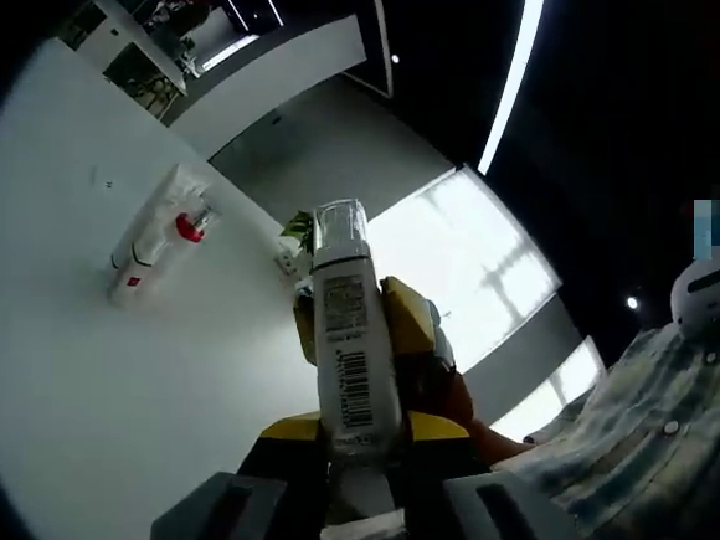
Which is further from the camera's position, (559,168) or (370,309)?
(559,168)

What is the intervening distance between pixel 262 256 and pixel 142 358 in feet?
2.341

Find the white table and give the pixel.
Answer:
(63, 389)

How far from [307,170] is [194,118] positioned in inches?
55.65

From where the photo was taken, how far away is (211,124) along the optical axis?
201.9cm

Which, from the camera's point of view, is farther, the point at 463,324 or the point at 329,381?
the point at 463,324

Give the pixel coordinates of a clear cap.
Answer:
(340,225)

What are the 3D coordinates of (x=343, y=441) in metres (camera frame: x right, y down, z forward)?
(-0.006, 0.062, 0.081)

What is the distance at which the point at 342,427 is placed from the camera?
0.271 ft

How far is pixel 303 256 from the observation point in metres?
1.046

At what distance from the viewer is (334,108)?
2.961m

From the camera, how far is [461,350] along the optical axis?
2.289 m

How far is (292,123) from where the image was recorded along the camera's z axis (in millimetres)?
2962

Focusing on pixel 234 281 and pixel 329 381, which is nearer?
pixel 329 381

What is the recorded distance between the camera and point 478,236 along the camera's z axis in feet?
8.206

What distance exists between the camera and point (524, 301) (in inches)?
90.73

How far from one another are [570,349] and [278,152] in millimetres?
4063

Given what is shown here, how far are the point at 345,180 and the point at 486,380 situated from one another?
8.178ft

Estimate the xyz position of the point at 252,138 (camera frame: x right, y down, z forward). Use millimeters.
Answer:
(-1415, -1784, 2981)
